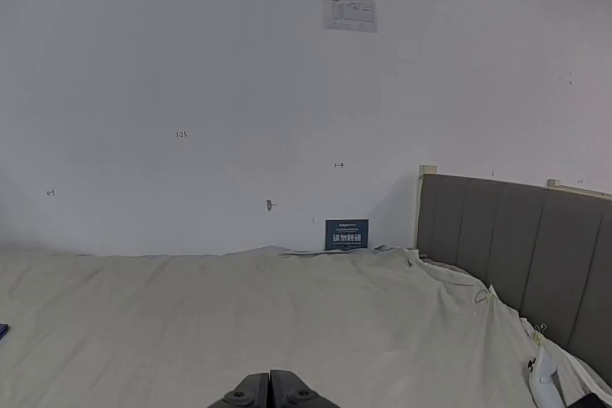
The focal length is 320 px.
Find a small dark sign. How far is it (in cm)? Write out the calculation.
Location: (344, 235)
Edge pixels: (325, 235), (367, 234)
Span in pixels = √((367 - 325)² + (235 - 234)²) = 42 px
Physical span ≈ 17.4 cm
Depth = focal length · physical span / span in pixels = 320 · 17.4 / 42 = 132.6 cm
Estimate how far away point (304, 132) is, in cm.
116.1
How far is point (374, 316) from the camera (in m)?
0.643
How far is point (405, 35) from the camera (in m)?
1.069
